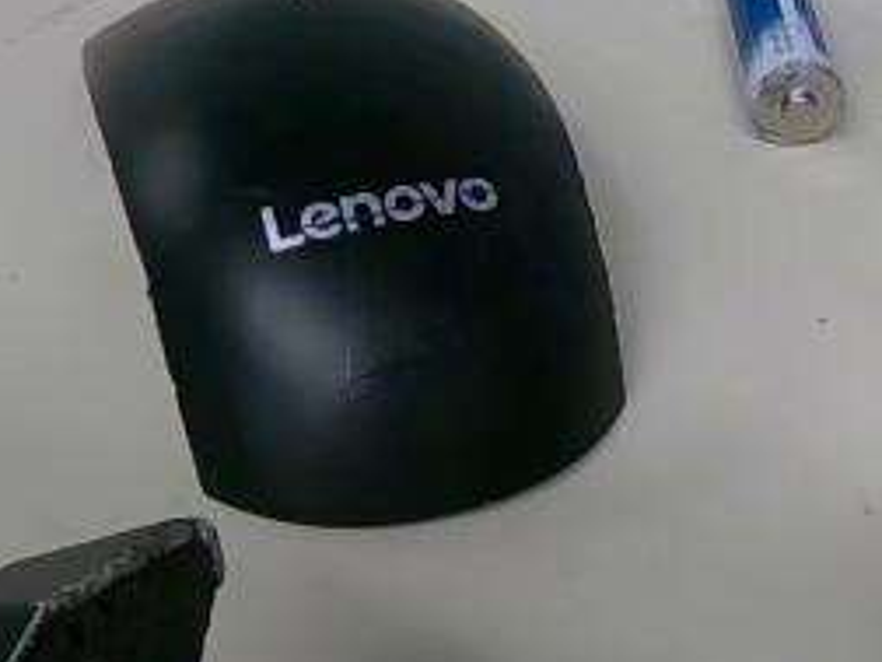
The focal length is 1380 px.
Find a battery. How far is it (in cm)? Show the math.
Location: (792, 92)
Endpoints: (736, 49), (819, 21)
Size in the image = √((819 - 736)² + (49 - 21)²) = 88 px
Actual size ≈ 1.3 cm
Depth = focal length × actual size / size in the image = 1380 × 1.3 / 88 = 20.4 cm
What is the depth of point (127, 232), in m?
0.171
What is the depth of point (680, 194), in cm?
18.2
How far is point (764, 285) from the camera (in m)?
0.170
